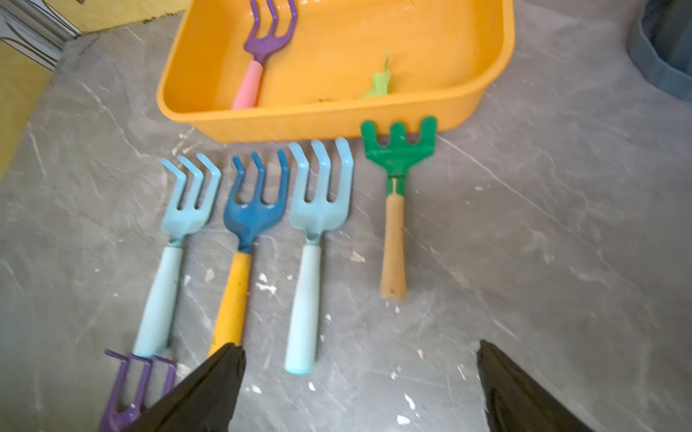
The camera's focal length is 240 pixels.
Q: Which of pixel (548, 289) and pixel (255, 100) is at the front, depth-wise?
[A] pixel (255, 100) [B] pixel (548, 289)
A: B
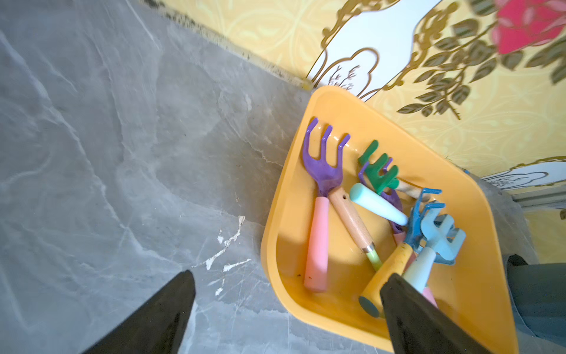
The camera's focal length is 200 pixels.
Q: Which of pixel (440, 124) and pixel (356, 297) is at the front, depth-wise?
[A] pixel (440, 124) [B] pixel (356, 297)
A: B
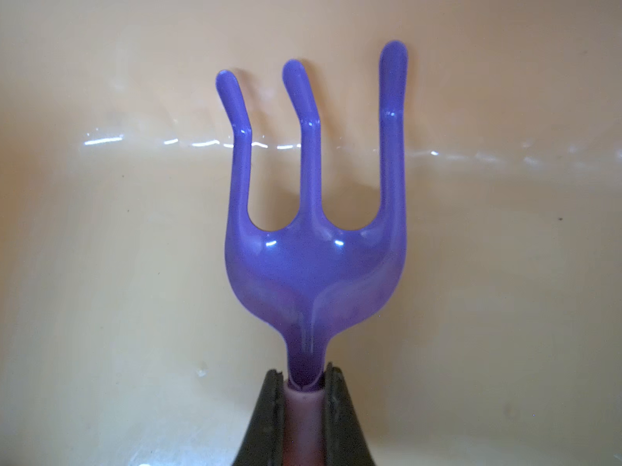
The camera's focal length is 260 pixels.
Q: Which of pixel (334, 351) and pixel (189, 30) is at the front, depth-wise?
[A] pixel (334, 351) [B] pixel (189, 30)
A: B
